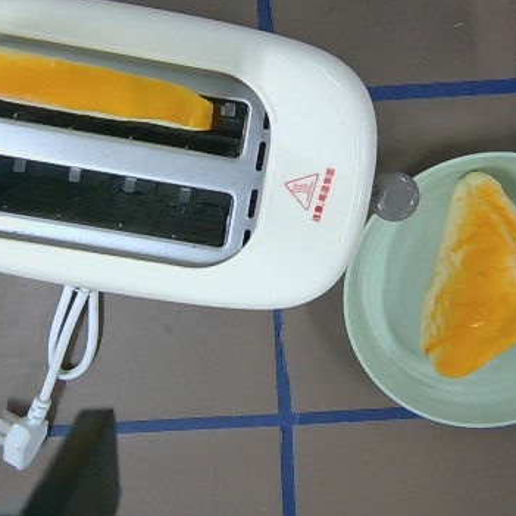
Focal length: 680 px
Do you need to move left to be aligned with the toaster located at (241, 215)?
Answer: yes
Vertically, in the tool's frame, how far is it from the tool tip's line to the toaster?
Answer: Nudge it 21 millimetres up.
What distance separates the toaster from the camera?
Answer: Its depth is about 310 millimetres.
